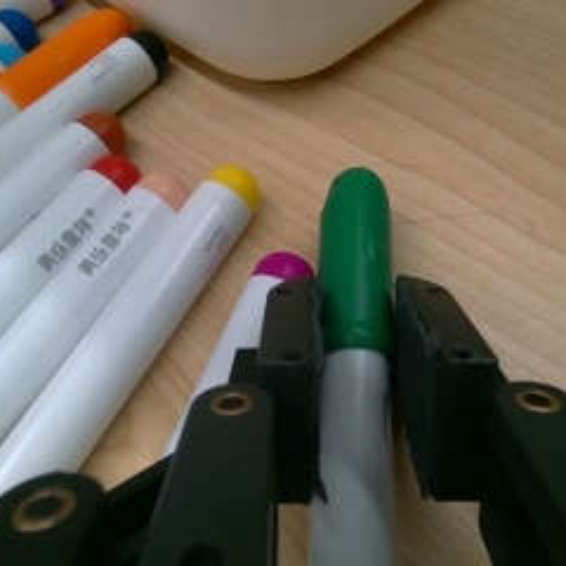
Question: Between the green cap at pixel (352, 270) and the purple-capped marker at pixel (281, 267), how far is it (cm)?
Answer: Roughly 2.1cm.

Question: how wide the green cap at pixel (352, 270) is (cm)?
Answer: Roughly 1.3cm.

